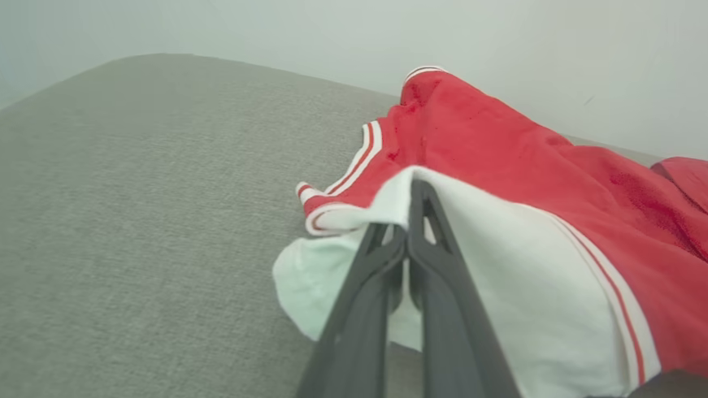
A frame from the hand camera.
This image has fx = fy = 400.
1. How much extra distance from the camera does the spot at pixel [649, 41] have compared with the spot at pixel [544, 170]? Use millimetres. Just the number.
206
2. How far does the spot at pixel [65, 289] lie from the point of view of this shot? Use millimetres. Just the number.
202
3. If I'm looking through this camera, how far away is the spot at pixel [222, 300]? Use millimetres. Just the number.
203
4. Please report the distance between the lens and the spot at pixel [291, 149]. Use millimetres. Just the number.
308
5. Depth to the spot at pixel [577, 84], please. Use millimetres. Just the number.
553
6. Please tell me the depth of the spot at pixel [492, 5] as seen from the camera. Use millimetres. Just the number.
519
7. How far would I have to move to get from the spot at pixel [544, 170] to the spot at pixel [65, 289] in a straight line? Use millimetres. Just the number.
310
